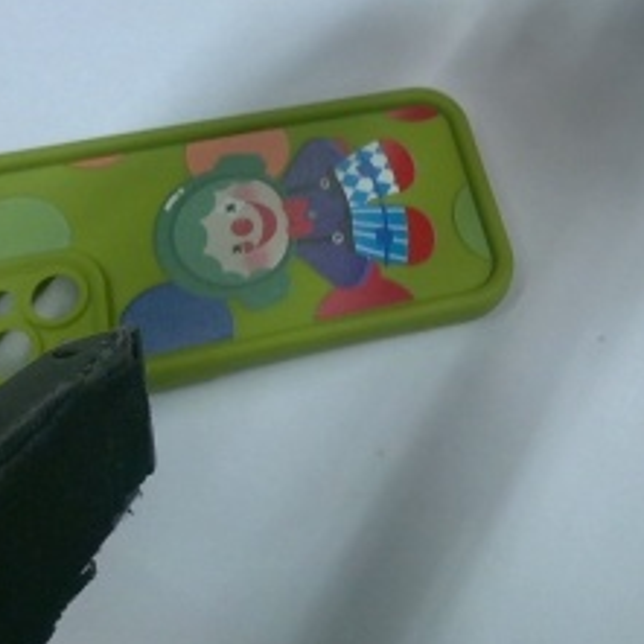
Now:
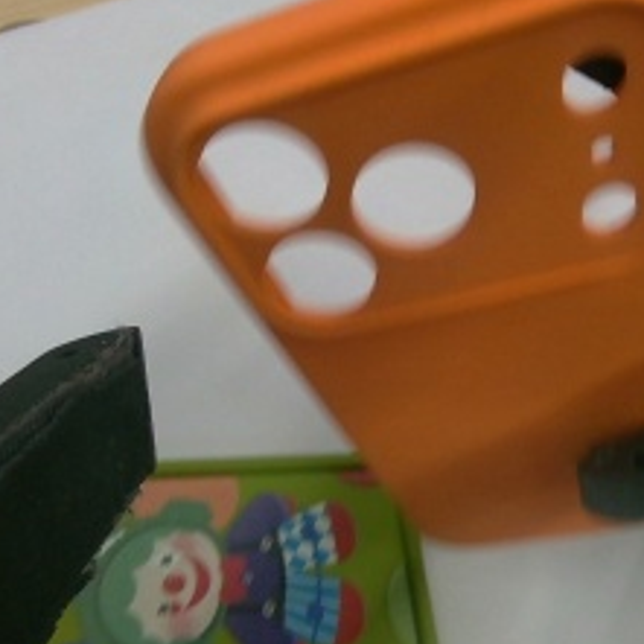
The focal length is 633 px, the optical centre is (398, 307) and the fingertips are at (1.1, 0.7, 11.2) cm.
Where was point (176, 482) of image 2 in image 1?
[223, 139]
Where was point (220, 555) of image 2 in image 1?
[281, 197]
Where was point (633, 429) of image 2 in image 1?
out of view
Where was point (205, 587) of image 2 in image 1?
[273, 226]
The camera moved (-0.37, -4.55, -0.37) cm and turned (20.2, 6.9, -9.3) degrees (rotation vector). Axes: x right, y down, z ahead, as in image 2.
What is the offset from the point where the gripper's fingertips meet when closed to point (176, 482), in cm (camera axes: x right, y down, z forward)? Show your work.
Match in image 1: (223, 139)
Lens distortion: small
Without the rotation = (223, 139) rotated by (-20.2, -6.9, 9.3) degrees = (158, 331)
Disparity in y = 331 - 482 = -151 px
Pixels from centre = 331 - 307 = 24 px
Depth = (focal length × move down - pixels from centre × move ahead) / disparity = (633 × (-4.55) - 24 × (-0.37)) / (-151) = (-2880.15 - (-8.88)) / (-151) = -2871.27 / (-151) = 19.0 cm
Right of the camera = (x - centre x) × depth / focal length = (176 - 398) × 19.0 / 633 = -6.7 cm
Down from the camera = (y - centre y) × depth / focal length = (482 - 307) × 19.0 / 633 = 5.3 cm
Offset = (right, down, depth) - fingertips = (-6.7, 5.3, 19.0) - (1.1, 0.7, 11.2) = (-7.8, 4.6, 7.8) cm
Between the fingers? no
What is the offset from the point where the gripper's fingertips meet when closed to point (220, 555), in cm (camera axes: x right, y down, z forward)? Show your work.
Match in image 1: (281, 197)
Lens distortion: small
Without the rotation = (281, 197) rotated by (-20.2, -6.9, 9.3) degrees = (202, 397)
Disparity in y = 397 - 555 = -158 px
Pixels from centre = 397 - 307 = 90 px
Depth = (focal length × move down - pixels from centre × move ahead) / disparity = (633 × (-4.55) - 90 × (-0.37)) / (-158) = (-2880.15 - (-33.3)) / (-158) = -2846.85 / (-158) = 18.0 cm
Right of the camera = (x - centre x) × depth / focal length = (220 - 398) × 18.0 / 633 = -5.1 cm
Down from the camera = (y - centre y) × depth / focal length = (555 - 307) × 18.0 / 633 = 7.1 cm
Offset = (right, down, depth) - fingertips = (-5.1, 7.1, 18.0) - (1.1, 0.7, 11.2) = (-6.2, 6.4, 6.8) cm
Between the fingers? no
